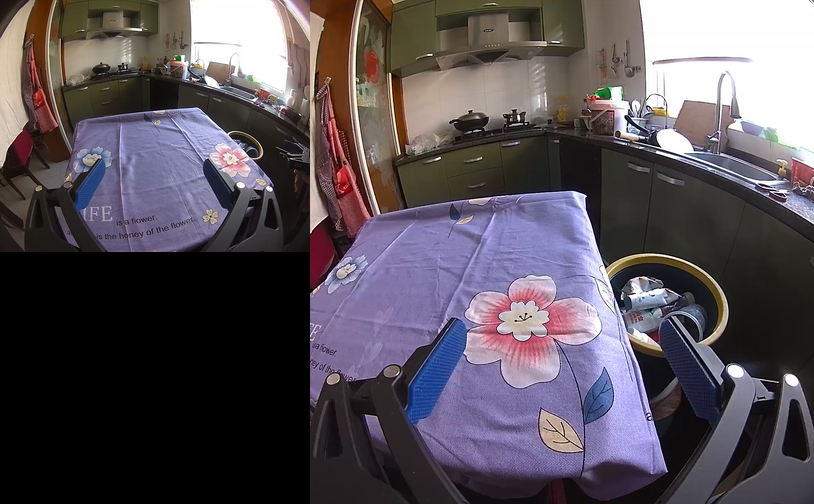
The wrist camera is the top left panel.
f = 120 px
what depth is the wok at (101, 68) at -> Approx. 163.2 cm.
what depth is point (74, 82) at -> Approx. 146.5 cm.
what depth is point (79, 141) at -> Approx. 41.0 cm.
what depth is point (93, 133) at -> Approx. 46.3 cm.
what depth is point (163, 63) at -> Approx. 194.8 cm.
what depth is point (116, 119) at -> Approx. 54.5 cm.
